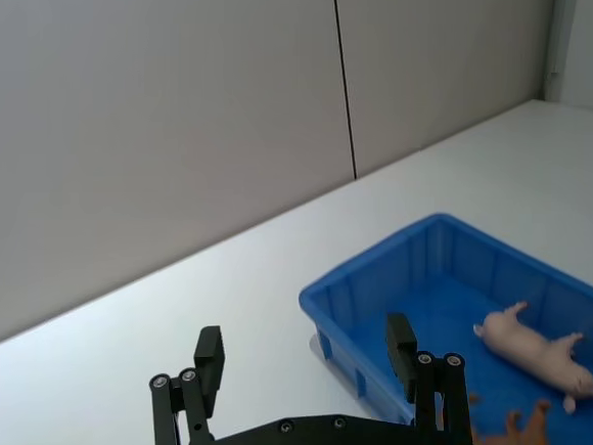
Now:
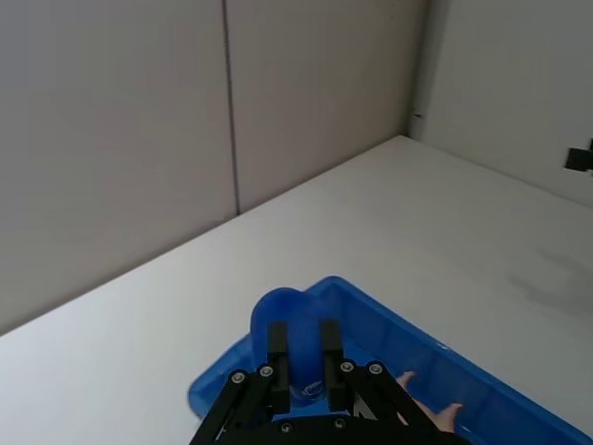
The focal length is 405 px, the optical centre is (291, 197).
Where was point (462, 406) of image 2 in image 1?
[583, 337]
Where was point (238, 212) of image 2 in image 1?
[355, 176]
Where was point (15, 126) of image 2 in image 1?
[171, 95]
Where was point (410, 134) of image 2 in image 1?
[545, 97]
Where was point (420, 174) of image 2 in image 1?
[557, 134]
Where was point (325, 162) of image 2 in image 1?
[445, 129]
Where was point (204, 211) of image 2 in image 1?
[324, 174]
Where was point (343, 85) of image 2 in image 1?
[460, 47]
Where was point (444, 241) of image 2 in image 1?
[581, 196]
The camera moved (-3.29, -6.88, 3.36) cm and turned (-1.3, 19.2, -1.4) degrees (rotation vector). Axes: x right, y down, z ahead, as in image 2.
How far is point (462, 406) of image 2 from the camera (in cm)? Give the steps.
Match in image 1: (583, 337)
Lens distortion: small
Without the rotation = (583, 337) rotated by (1.3, -19.2, 1.4) degrees = (408, 311)
Disparity in y = 311 - 406 = -95 px
Pixels from centre = 311 - 197 = 114 px
Depth = (focal length × move down - pixels from centre × move ahead) / disparity = (405 × (-6.88) - 114 × 3.36) / (-95) = (-2786.4 - 383.04) / (-95) = -3169.44 / (-95) = 33.4 cm
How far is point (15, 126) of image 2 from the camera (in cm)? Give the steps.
Match in image 1: (171, 95)
Lens distortion: small
Without the rotation = (171, 95) rotated by (1.3, -19.2, 1.4) degrees = (2, 60)
Disparity in y = 60 - 126 = -66 px
Pixels from centre = 60 - 197 = -137 px
Depth = (focal length × move down - pixels from centre × move ahead) / disparity = (405 × (-6.88) - (-137) × 3.36) / (-66) = (-2786.4 - (-460.32)) / (-66) = -2326.08 / (-66) = 35.2 cm
